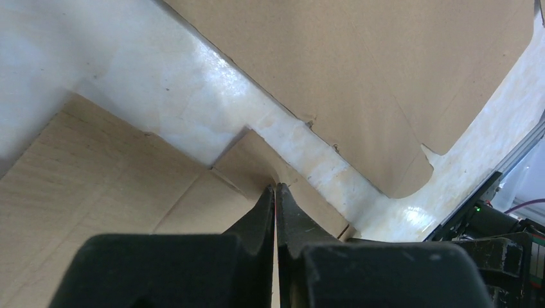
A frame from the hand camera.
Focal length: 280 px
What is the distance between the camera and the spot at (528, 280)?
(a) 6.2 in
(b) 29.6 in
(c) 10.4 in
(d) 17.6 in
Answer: a
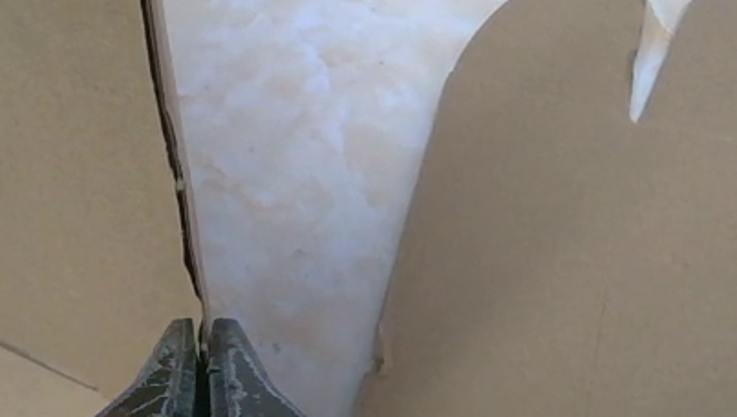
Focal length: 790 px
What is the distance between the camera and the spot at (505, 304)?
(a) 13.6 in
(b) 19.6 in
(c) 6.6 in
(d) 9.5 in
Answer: d
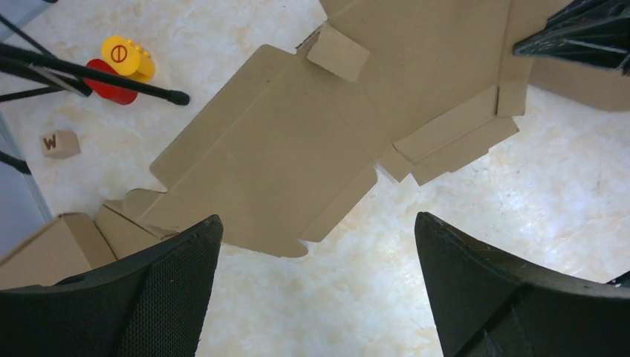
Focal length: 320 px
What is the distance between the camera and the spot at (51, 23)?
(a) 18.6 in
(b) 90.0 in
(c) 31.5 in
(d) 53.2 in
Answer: a
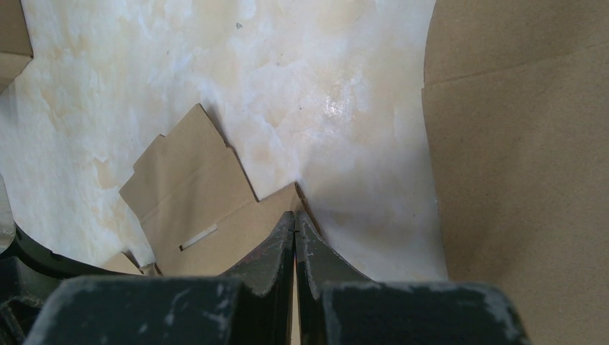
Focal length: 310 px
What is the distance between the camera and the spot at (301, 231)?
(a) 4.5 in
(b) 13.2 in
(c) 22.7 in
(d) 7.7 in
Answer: a
